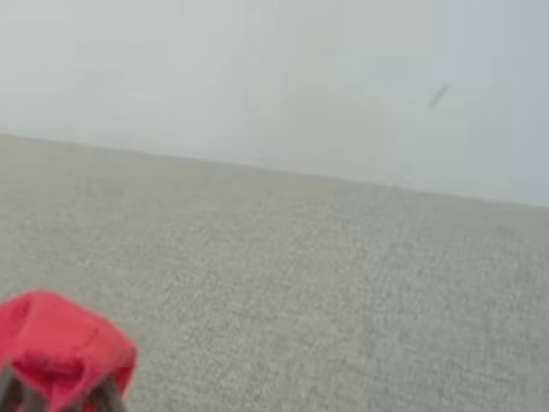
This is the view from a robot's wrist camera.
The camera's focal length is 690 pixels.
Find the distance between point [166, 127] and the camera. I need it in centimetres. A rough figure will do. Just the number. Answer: 62
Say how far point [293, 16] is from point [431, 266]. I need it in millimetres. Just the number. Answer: 292
